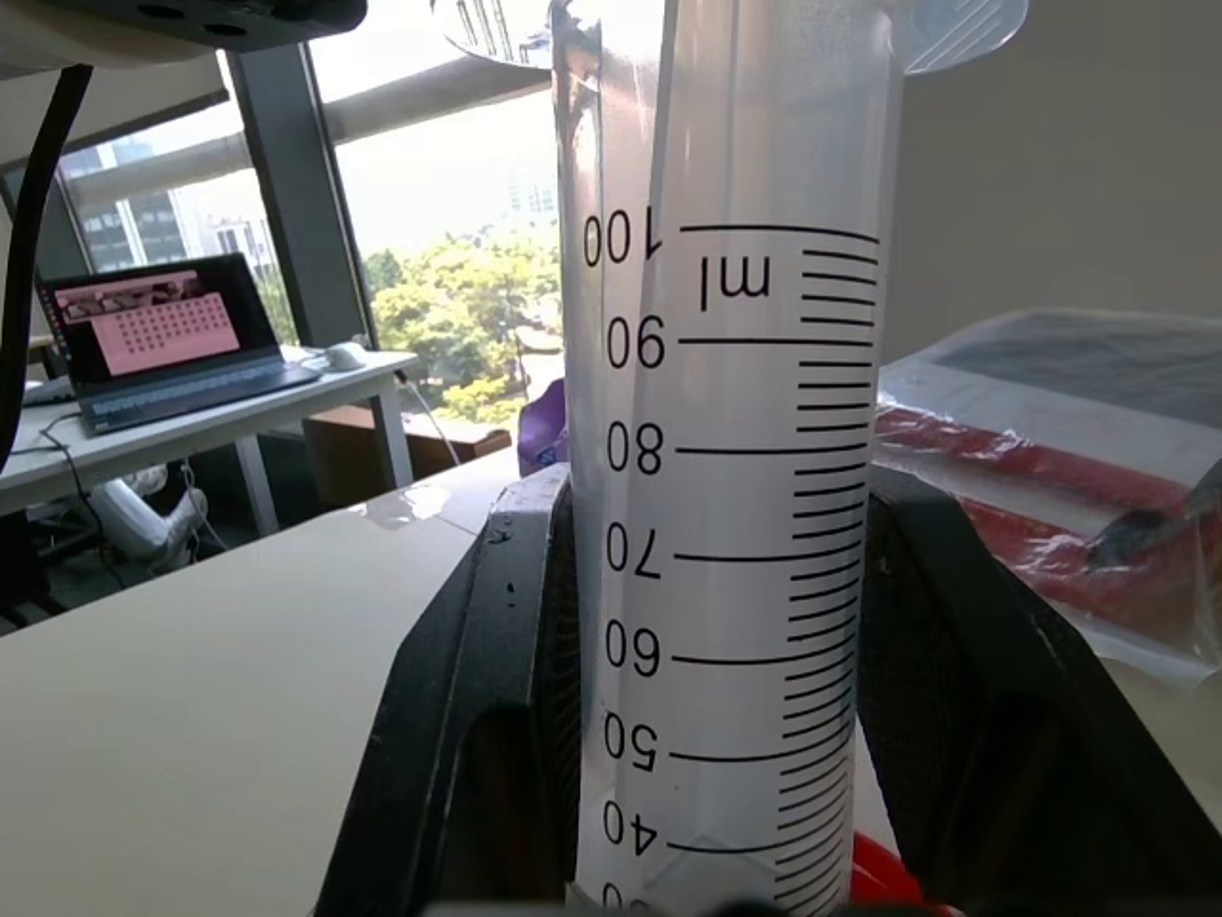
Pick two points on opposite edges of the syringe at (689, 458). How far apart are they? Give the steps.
Physical size ≈ 3.0 cm
Opposite edges: (573, 458), (869, 458)
Size in the image = 869 − 573 = 296 px
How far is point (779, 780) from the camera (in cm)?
7.6
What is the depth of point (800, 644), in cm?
7.3
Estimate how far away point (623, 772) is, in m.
0.080
